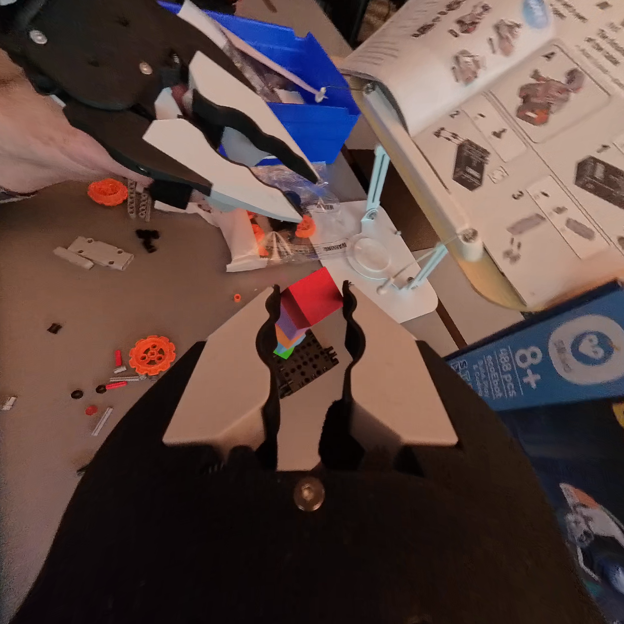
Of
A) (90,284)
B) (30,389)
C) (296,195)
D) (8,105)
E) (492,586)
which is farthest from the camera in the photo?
(296,195)

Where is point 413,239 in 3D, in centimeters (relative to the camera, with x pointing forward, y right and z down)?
(46.6, 18.1, -12.9)

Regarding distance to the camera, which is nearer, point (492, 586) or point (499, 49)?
point (492, 586)

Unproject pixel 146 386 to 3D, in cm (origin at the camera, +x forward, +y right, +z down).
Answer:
(25.5, -16.1, 7.3)

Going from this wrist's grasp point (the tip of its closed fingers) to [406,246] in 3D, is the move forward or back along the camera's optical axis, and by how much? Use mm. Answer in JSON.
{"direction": "forward", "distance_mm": 293}

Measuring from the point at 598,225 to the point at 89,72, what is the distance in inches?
12.86

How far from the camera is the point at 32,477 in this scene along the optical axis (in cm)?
20.7

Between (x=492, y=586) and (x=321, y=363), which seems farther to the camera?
(x=321, y=363)

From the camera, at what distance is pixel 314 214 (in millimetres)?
386

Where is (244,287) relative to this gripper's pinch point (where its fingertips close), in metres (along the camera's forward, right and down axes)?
(0.178, -0.086, -0.016)

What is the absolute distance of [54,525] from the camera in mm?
200

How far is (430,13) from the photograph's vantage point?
0.805 ft

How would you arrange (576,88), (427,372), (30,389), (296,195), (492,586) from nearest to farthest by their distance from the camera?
(492,586) < (427,372) < (576,88) < (30,389) < (296,195)

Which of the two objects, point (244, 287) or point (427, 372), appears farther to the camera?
point (244, 287)

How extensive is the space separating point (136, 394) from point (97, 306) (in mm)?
103

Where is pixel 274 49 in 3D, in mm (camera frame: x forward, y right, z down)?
(460, -65, -461)

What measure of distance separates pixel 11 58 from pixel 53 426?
9.89 inches

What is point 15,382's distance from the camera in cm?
22.8

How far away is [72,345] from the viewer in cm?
25.1

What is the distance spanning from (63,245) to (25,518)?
25.2cm

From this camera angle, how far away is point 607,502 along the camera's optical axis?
0.490 feet

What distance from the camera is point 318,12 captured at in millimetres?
692

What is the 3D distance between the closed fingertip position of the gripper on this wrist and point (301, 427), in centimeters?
18.9

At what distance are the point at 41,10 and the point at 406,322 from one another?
15.86 inches

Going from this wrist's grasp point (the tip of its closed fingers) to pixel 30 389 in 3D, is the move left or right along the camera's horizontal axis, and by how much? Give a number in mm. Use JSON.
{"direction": "left", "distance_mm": 247}

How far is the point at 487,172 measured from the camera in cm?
22.0

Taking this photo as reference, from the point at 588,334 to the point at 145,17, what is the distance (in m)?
0.321
